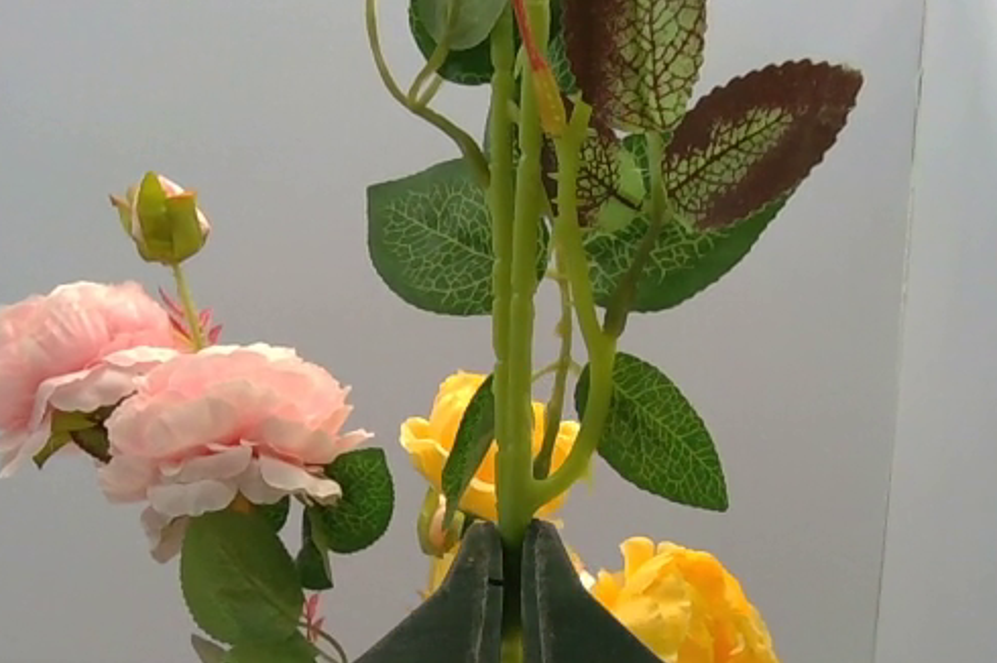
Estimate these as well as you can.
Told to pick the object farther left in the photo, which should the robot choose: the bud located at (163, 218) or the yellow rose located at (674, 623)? the bud
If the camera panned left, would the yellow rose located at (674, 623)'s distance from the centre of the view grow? yes
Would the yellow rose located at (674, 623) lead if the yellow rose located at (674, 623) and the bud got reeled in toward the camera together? yes
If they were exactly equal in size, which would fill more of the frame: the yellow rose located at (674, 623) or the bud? the yellow rose
